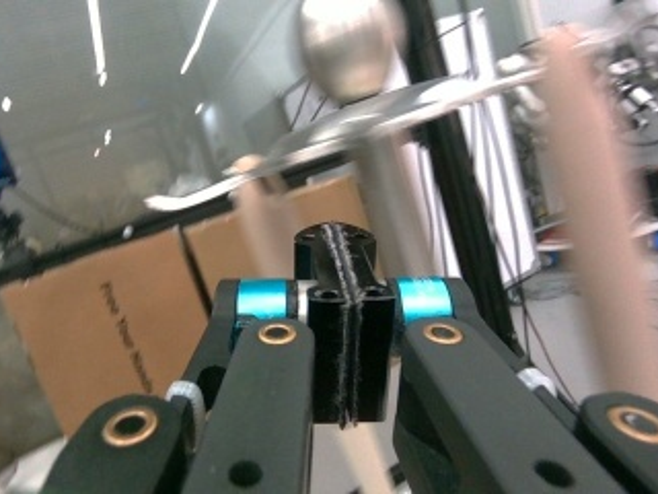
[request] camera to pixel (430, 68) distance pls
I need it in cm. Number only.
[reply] 120
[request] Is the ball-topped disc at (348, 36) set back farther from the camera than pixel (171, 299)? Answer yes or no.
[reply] no
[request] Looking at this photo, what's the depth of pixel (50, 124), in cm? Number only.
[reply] 217
